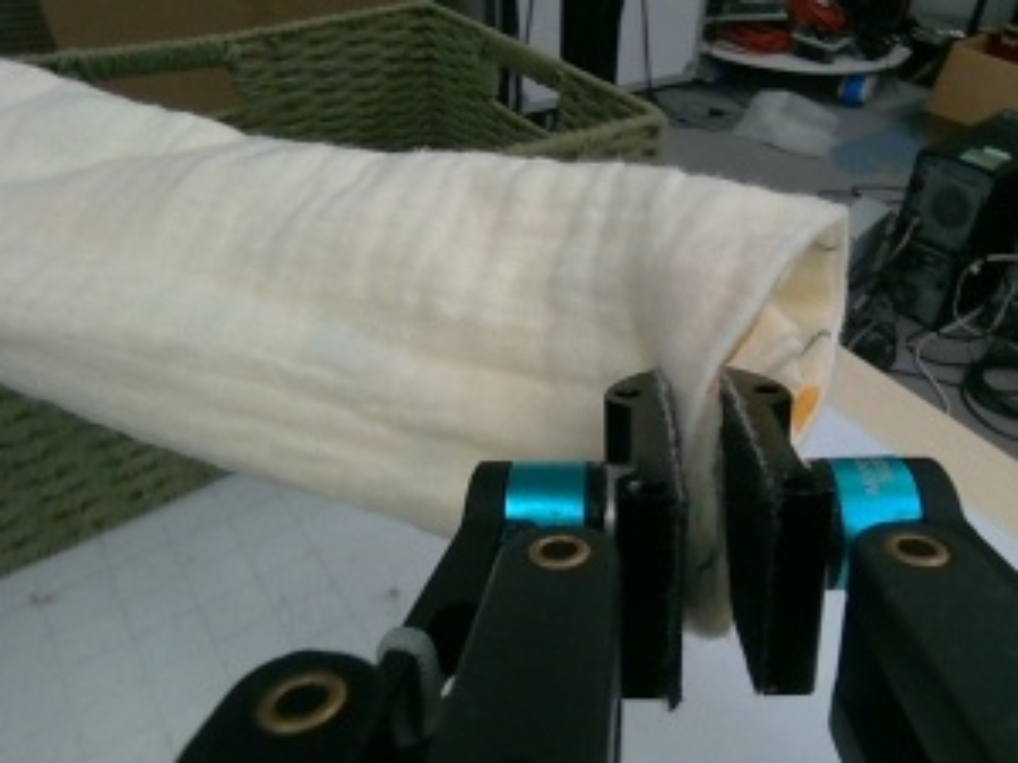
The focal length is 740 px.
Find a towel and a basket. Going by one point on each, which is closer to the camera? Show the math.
Towel: pixel (351, 320), depth ≈ 12.9 cm
Basket: pixel (378, 76), depth ≈ 53.9 cm
Compare the depths: 12.9 < 53.9
Closer: towel
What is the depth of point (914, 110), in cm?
268.5
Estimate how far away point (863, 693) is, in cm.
6.8
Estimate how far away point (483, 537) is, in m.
0.08
